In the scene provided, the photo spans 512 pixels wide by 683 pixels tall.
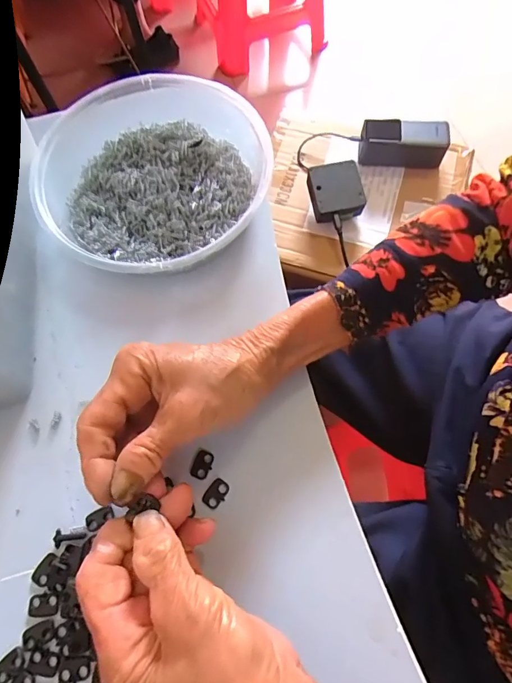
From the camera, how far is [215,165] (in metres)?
0.347

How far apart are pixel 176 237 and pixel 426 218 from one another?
189 millimetres

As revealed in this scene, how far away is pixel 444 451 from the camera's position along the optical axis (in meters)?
0.401

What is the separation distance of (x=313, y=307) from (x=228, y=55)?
150.2 centimetres

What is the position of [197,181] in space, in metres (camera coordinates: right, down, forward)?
(-0.048, -0.131, 0.344)

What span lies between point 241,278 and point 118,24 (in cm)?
148.0

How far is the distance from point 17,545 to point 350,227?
57.0cm

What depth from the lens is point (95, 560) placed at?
0.674 feet

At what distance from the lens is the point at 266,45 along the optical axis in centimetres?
142.2

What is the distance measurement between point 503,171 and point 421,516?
324 mm

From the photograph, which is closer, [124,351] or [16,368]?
[124,351]

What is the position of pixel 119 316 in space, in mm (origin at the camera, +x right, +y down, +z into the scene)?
(-107, -20, 329)

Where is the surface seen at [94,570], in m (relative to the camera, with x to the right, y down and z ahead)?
(-0.078, 0.110, 0.202)

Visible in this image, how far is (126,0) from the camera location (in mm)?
1291

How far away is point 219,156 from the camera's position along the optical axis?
1.156 ft

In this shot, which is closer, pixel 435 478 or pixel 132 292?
pixel 132 292

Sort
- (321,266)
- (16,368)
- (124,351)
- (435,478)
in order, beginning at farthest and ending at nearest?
1. (321,266)
2. (435,478)
3. (16,368)
4. (124,351)

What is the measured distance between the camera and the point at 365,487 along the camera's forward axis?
3.035 feet

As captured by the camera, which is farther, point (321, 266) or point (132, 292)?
point (321, 266)

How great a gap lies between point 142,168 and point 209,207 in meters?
0.077

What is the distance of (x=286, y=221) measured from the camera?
652 mm

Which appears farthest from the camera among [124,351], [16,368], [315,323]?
[16,368]

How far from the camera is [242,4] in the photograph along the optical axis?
1371 millimetres
